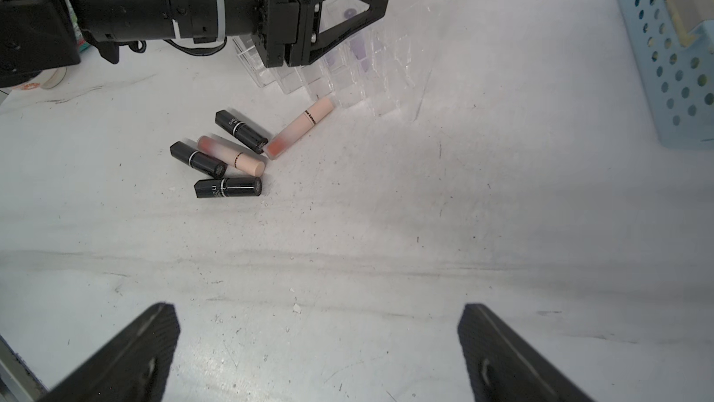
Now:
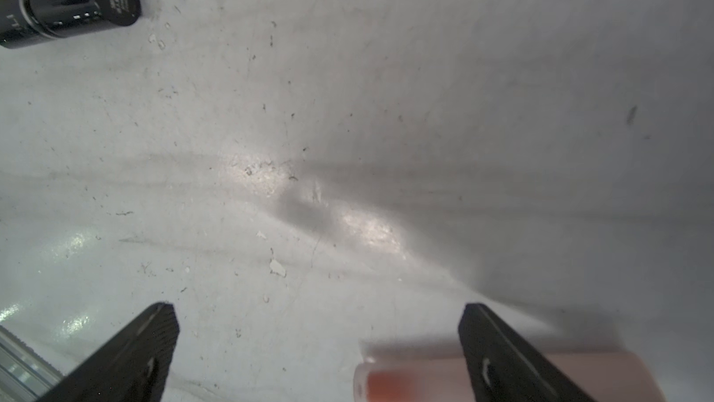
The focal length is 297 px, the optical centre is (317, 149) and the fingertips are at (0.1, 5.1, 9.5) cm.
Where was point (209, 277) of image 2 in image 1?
[257, 318]
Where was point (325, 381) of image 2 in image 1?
[313, 386]
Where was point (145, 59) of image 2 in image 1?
[257, 209]
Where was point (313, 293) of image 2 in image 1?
[312, 322]
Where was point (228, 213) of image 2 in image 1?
[277, 279]
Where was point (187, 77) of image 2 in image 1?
[273, 217]
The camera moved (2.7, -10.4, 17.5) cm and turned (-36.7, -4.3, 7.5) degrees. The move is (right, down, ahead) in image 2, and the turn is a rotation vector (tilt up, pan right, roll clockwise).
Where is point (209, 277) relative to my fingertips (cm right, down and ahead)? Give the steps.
Same point in image 1: (257, 318)
Lens distortion: small
Corrected for the turn = (257, 318) rotated by (36.7, 4.3, -7.5) degrees = (294, 116)
Parallax in y = 116 − 277 = -161 px
Pixels from centre = 116 − 149 = -33 px
Depth = (focal length × move down − pixels from centre × move ahead) / parallax = (297 × (-10.4) − (-33) × 17.5) / (-161) = (-3088.8 − (-577.5)) / (-161) = -2511.3 / (-161) = 15.6 cm
Right of the camera ≈ -5.7 cm
Down from the camera ≈ 6.2 cm
From the fingertips = (right, down, depth) − fingertips = (-5.7, 6.2, 15.6) − (0.1, 5.1, 9.5) = (-5.8, 1.1, 6.1) cm
Between the fingers? no
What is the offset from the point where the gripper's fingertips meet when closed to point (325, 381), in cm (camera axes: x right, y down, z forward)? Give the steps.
Same point in image 1: (313, 386)
Lens distortion: small
Corrected for the turn = (313, 386) rotated by (36.7, 4.3, -7.5) degrees = (348, 157)
Parallax in y = 157 − 381 = -224 px
Pixels from centre = 157 − 149 = 8 px
Depth = (focal length × move down − pixels from centre × move ahead) / parallax = (297 × (-10.4) − 8 × 17.5) / (-224) = (-3088.8 − 140) / (-224) = -3228.8 / (-224) = 14.4 cm
Right of the camera ≈ 0.4 cm
Down from the camera ≈ 10.5 cm
From the fingertips = (right, down, depth) − fingertips = (0.4, 10.5, 14.4) − (0.1, 5.1, 9.5) = (0.3, 5.4, 4.9) cm
Between the fingers? no
